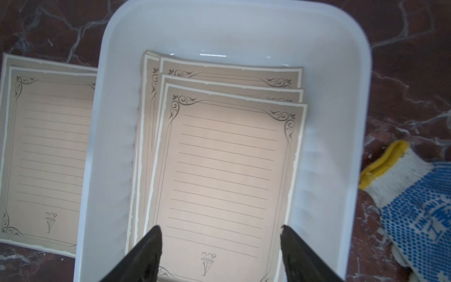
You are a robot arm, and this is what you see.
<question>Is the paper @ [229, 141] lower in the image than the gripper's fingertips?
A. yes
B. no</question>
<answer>B.</answer>
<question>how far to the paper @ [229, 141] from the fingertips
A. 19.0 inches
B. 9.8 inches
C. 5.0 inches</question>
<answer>C.</answer>
